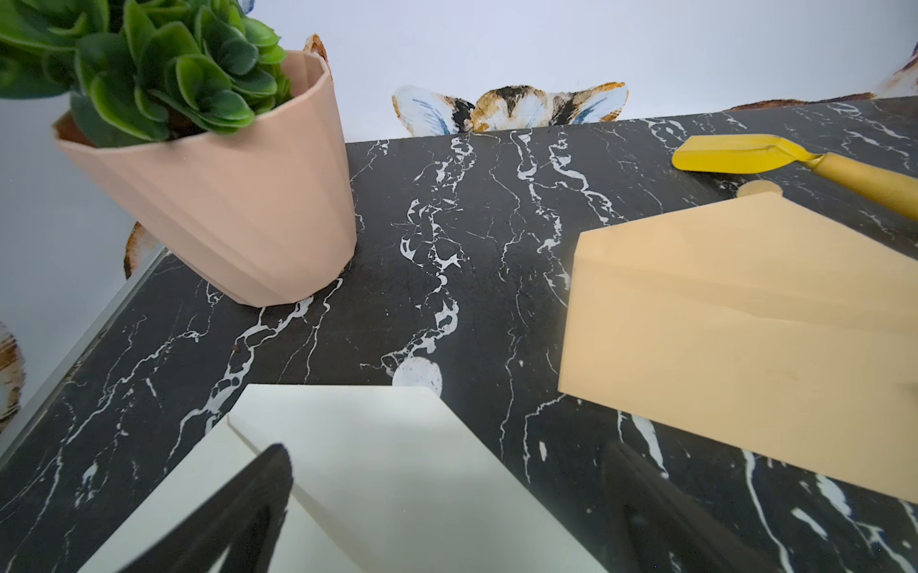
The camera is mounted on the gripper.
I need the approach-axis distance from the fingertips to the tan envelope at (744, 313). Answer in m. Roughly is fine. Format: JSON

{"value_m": 0.11}

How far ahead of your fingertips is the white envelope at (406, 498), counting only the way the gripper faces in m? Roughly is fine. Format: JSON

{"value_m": 0.03}

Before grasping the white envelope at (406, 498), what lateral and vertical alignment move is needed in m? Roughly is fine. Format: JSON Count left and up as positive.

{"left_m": 0.02, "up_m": -0.07}

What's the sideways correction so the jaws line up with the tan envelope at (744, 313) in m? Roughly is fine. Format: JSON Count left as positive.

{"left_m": -0.19}

